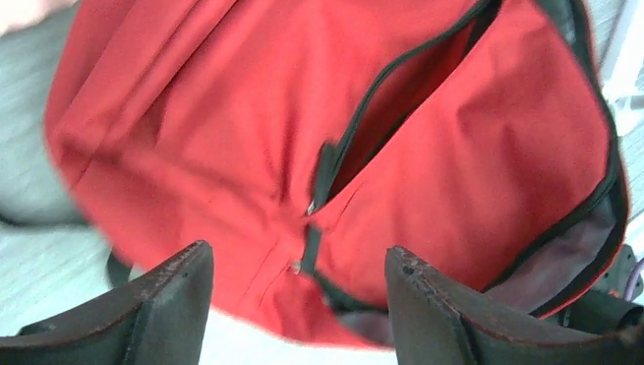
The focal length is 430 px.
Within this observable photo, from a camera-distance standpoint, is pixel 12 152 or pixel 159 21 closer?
pixel 159 21

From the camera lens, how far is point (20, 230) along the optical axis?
0.283 m

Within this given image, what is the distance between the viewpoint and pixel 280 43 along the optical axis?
27.1 cm

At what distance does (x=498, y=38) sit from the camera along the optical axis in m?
0.338

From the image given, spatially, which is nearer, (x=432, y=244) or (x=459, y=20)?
(x=459, y=20)

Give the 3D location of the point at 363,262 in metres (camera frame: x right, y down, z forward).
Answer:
(0.034, 0.066, 0.351)

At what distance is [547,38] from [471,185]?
0.130 meters

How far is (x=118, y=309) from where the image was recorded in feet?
0.270

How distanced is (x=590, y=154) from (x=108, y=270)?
384 mm

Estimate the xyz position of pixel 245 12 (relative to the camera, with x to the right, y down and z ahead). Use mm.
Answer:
(-46, -101, 256)

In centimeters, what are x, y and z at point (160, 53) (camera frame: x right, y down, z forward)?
(-9.0, -7.1, 23.5)

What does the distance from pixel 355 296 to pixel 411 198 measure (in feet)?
0.306

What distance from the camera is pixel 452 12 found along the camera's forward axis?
0.314m

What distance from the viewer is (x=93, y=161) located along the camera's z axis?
26.0cm

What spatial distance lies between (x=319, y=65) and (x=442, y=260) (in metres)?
0.195

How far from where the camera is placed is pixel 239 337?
346 millimetres

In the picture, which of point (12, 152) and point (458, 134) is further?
point (458, 134)

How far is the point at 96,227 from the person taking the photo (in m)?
0.273

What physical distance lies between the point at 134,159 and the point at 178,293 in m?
0.180

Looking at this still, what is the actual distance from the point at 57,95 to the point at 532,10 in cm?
34.4

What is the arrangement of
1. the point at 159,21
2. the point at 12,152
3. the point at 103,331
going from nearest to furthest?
the point at 103,331
the point at 159,21
the point at 12,152

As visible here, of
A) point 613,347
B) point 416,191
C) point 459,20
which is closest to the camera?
point 613,347

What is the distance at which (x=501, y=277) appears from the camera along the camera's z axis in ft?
1.208
